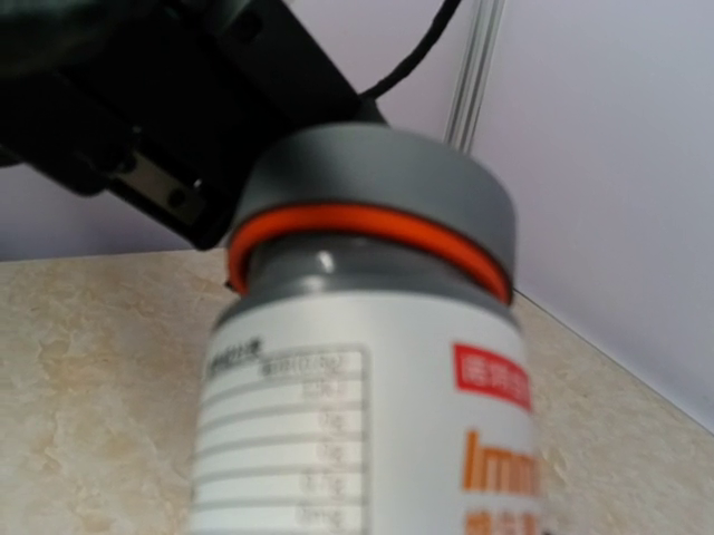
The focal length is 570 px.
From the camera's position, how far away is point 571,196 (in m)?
0.715

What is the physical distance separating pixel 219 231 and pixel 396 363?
119 millimetres

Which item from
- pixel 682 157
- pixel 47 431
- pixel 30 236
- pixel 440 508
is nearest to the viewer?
pixel 440 508

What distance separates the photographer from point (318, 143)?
0.278ft

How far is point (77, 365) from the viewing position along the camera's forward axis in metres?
0.461

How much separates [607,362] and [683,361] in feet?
0.287

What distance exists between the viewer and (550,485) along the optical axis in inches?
16.94

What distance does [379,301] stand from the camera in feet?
0.226

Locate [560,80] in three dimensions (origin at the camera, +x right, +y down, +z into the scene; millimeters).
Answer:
(279, -249, 712)

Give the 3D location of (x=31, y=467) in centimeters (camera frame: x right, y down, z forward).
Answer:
(-22.2, 13.9, 35.1)

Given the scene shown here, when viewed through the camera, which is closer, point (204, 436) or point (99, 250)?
point (204, 436)

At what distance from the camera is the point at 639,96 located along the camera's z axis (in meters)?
0.612

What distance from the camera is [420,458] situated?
0.061 m

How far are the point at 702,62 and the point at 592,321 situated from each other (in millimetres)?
339

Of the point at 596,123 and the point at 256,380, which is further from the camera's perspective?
the point at 596,123

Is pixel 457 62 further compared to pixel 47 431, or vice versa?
pixel 457 62

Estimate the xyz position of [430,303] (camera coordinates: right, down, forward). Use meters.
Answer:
(0.010, 0.004, 0.070)

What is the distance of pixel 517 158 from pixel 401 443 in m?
0.790

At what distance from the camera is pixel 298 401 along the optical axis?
0.065m

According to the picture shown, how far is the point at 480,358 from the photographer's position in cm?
7.0

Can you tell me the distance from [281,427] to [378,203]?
0.033 metres

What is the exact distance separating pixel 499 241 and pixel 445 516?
0.145ft

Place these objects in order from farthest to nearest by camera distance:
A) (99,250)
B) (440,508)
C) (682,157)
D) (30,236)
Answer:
(99,250) → (30,236) → (682,157) → (440,508)
